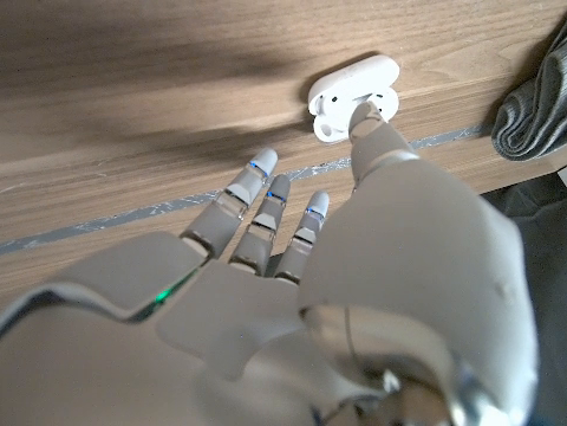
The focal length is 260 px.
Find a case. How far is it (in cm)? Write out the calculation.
Pixel: (350, 92)
Edges: (315, 116), (395, 81)
Size in the image = sqrt((395 - 315)**2 + (116 - 81)**2) = 87 px
True size ~ 5.6 cm
Depth = focal length * true size / size in the image = 260 * 5.6 / 87 = 16.7 cm
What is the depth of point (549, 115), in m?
0.234
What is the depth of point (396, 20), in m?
0.152
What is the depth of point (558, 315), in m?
0.569
